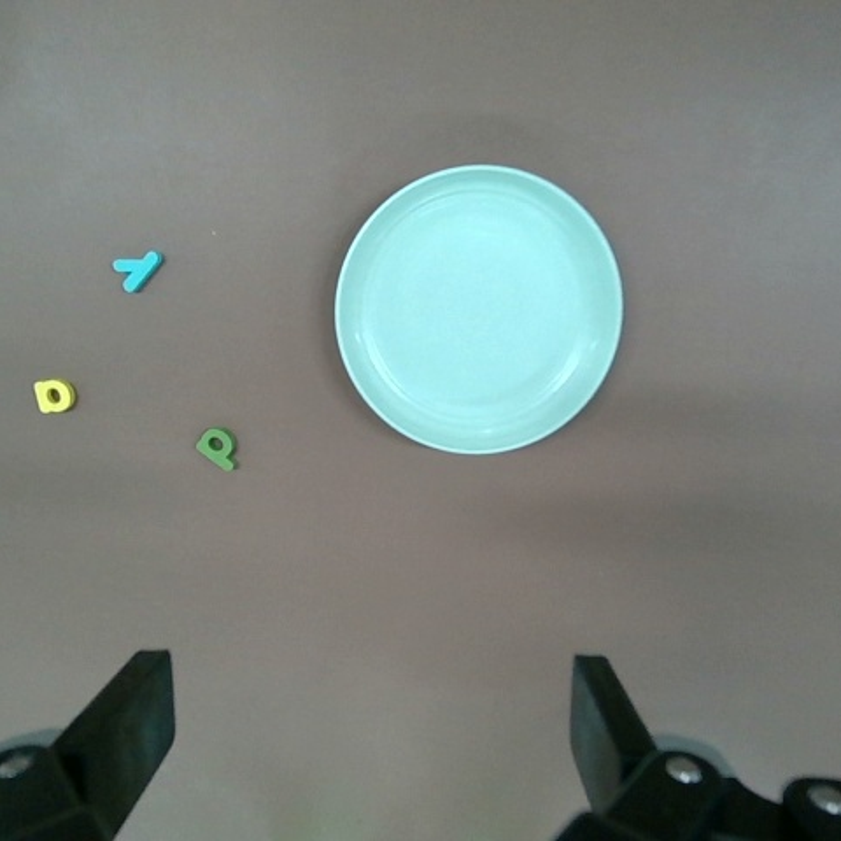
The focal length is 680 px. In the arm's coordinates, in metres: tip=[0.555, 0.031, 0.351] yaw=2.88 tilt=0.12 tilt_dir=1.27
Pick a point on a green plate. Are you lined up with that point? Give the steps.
Green plate: pixel (479, 309)
Going straight down, the gripper lands at: (405, 396)
Gap right in the picture ≈ 0.054 m
Gap up in the picture ≈ 0.062 m
Picture right, in the arm's axes = (cos(yaw), sin(yaw)) = (cos(2.88), sin(2.88)) = (-0.966, 0.259)
Picture up, in the arm's axes = (-sin(yaw), cos(yaw)) = (-0.259, -0.966)
Move = gap right × picture right + gap up × picture up = 0.054 × (-0.966, 0.259) + 0.062 × (-0.259, -0.966) = (-0.068, -0.046) m
Goal = tip + move = (0.555, 0.031) + (-0.068, -0.046) = (0.487, -0.015) m
Distance to move = √((-0.068)² + (-0.046)²) = 0.082 m
Lined up (within 0.02 m)? 0.082 ≥ 0.02, so no
